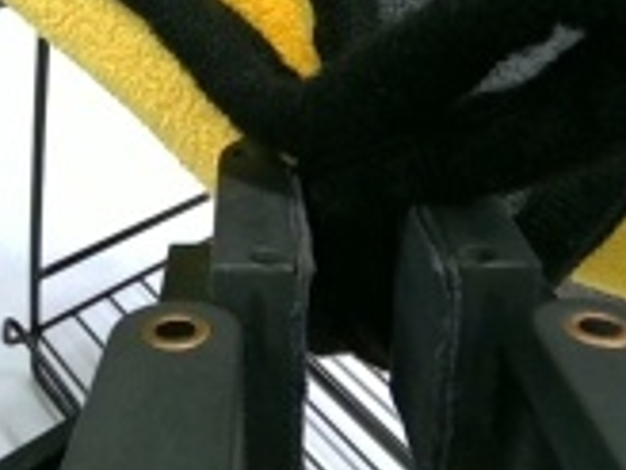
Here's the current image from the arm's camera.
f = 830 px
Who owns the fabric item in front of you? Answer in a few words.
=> Can't tell from the photo.
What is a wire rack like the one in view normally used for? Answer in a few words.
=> Holding or storing things.
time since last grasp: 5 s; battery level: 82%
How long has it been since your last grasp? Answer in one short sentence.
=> It has been 5 seconds since my last grasp.
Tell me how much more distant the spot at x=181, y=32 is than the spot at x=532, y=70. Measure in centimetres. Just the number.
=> 2.1
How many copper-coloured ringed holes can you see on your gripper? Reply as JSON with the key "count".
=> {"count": 2}
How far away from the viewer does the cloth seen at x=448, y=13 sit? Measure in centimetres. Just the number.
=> 8.3
